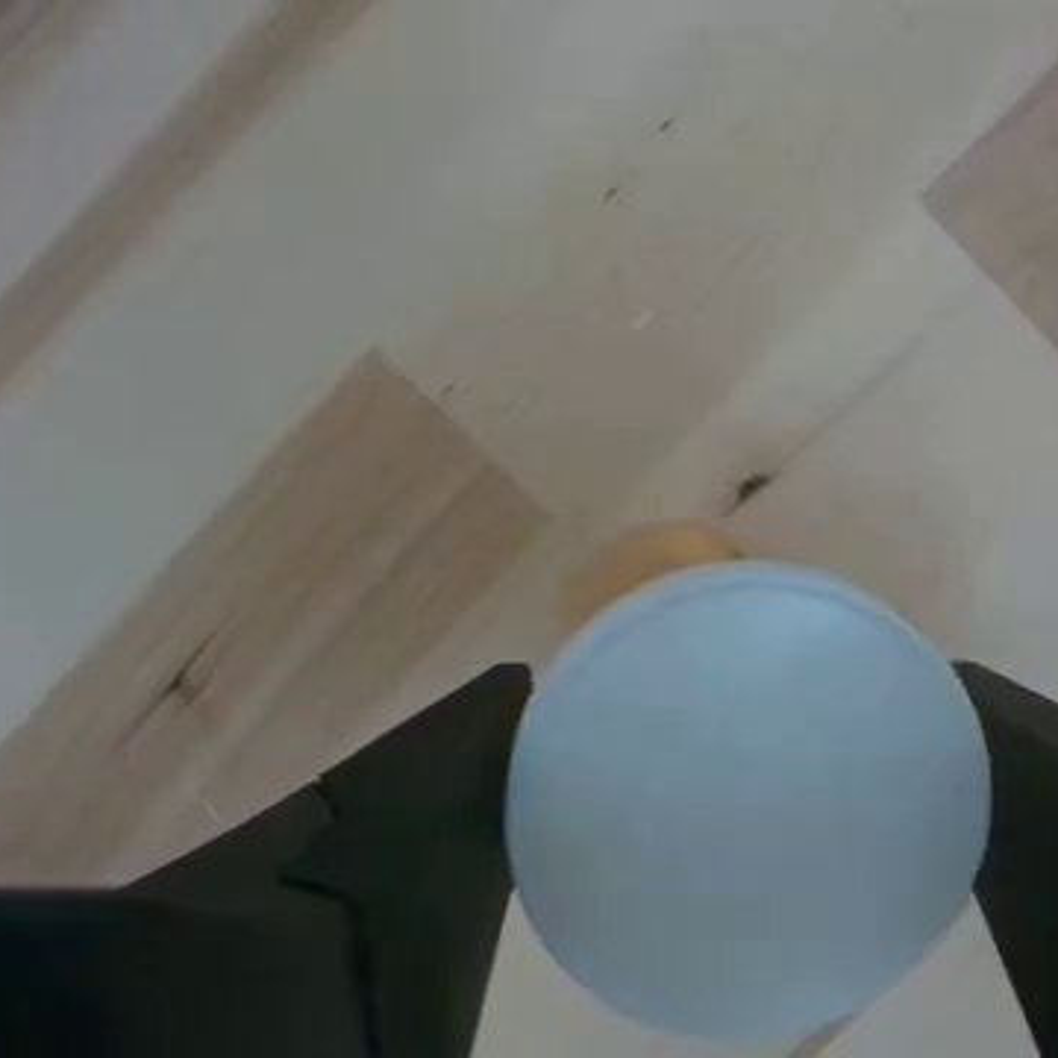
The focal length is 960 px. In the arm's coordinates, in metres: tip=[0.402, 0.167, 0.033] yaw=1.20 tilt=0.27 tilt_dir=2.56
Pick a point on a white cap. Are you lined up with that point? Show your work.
White cap: at (747, 806)
Where the gripper would land: (737, 696)
Error right in the picture ≈ -0.003 m
Error up in the picture ≈ -0.003 m
Picture right, in the arm's axes = (cos(yaw), sin(yaw)) = (cos(1.20), sin(1.20)) = (0.362, 0.932)
Picture up, in the arm's axes = (-sin(yaw), cos(yaw)) = (-0.932, 0.362)
Move = error right * picture right + error up * picture up = -0.003 * (0.362, 0.932) + (-0.003) * (-0.932, 0.362) = (0.002, -0.004) m
Goal = tip + move = (0.402, 0.167) + (0.002, -0.004) = (0.404, 0.163) m
Distance to move = sqrt(0.002^2 + (-0.004)^2) = 0.004 m
Lined up (within 0.02 m)? 0.004 < 0.02, so yes
